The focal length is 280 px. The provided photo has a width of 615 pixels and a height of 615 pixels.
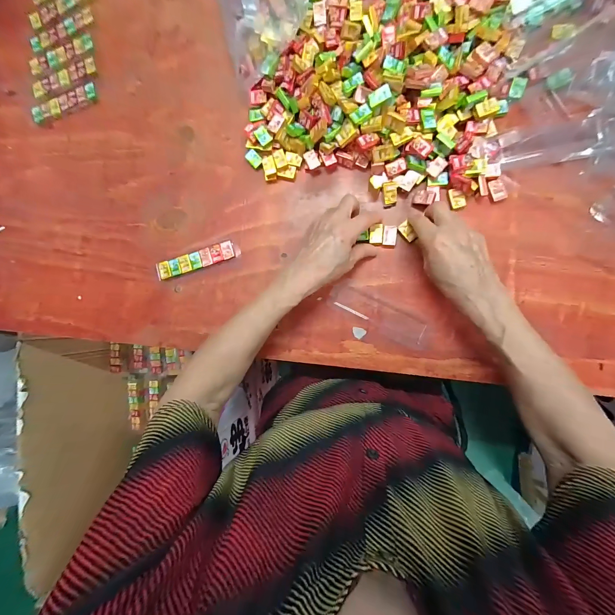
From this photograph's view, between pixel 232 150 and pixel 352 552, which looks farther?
pixel 232 150

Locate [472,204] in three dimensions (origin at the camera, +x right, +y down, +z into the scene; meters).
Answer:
(0.211, -0.132, 0.364)

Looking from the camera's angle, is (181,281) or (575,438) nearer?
(575,438)

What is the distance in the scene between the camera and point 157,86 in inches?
17.44

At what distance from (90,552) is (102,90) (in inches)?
23.70

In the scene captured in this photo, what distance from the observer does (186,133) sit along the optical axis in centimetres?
43.1

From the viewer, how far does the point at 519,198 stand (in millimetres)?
355

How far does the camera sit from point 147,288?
439 mm

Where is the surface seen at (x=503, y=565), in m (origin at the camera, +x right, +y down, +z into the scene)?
(0.135, 0.177, 0.195)

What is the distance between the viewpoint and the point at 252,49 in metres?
0.393

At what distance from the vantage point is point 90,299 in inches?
17.87

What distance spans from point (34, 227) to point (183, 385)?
1.306ft

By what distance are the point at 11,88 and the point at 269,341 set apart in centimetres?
60.6

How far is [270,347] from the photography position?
1.320 ft

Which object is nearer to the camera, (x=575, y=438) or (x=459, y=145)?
(x=575, y=438)

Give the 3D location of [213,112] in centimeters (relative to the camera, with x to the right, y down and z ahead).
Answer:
(-13.8, -28.8, 42.1)

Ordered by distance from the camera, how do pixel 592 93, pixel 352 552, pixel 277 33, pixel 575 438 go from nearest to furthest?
pixel 352 552 < pixel 575 438 < pixel 592 93 < pixel 277 33

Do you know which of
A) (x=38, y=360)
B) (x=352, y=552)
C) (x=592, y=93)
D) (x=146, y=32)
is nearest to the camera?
(x=352, y=552)

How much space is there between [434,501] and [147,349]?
707mm

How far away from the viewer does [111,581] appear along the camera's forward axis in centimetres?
16.2

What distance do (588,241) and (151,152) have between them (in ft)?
2.004

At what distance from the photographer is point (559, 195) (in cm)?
34.6

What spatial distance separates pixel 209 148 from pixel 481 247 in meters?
0.394
